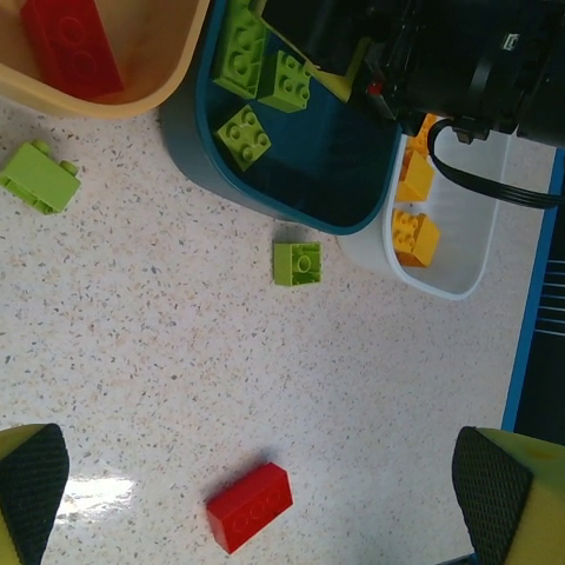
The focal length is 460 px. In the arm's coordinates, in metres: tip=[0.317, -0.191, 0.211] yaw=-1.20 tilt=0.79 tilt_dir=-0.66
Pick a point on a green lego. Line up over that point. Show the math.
Green lego: at (45, 183)
Going straight down, the gripper lands at: (20, 317)
Error right in the picture ≈ 0.007 m
Error up in the picture ≈ 0.069 m
Picture right, in the arm's axes = (cos(yaw), sin(yaw)) = (cos(-1.20), sin(-1.20)) = (0.362, -0.932)
Picture up, in the arm's axes = (-sin(yaw), cos(yaw)) = (0.932, 0.362)
Move = error right × picture right + error up × picture up = 0.007 × (0.362, -0.932) + 0.069 × (0.932, 0.362) = (0.067, 0.018) m
Target = tip + move = (0.317, -0.191) + (0.067, 0.018) = (0.384, -0.173) m
Length of the move = √(0.067² + 0.018²) = 0.069 m
Lined up to begin with (within 0.02 m)? 0.069 ≥ 0.02, so no
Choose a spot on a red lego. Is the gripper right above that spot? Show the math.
Red lego: at (259, 497)
Going straight down, the gripper lands at: (20, 317)
Error right in the picture ≈ 0.150 m
Error up in the picture ≈ -0.150 m
Picture right, in the arm's axes = (cos(yaw), sin(yaw)) = (cos(-1.20), sin(-1.20)) = (0.362, -0.932)
Picture up, in the arm's axes = (-sin(yaw), cos(yaw)) = (0.932, 0.362)
Move = error right × picture right + error up × picture up = 0.150 × (0.362, -0.932) + (-0.150) × (0.932, 0.362) = (-0.086, -0.194) m
Target = tip + move = (0.317, -0.191) + (-0.086, -0.194) = (0.231, -0.385) m
Length of the move = √((-0.086)² + (-0.194)²) = 0.212 m
Lined up (within 0.02 m)? 0.212 ≥ 0.02, so no
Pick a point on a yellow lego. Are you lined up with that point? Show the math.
Yellow lego: at (413, 232)
Going straight down, the gripper lands at: (20, 317)
Error right in the picture ≈ 0.306 m
Error up in the picture ≈ 0.047 m
Picture right, in the arm's axes = (cos(yaw), sin(yaw)) = (cos(-1.20), sin(-1.20)) = (0.362, -0.932)
Picture up, in the arm's axes = (-sin(yaw), cos(yaw)) = (0.932, 0.362)
Move = error right × picture right + error up × picture up = 0.306 × (0.362, -0.932) + 0.047 × (0.932, 0.362) = (0.155, -0.268) m
Target = tip + move = (0.317, -0.191) + (0.155, -0.268) = (0.472, -0.459) m
Length of the move = √(0.155² + (-0.268)²) = 0.310 m
Lined up (within 0.02 m)? 0.310 ≥ 0.02, so no
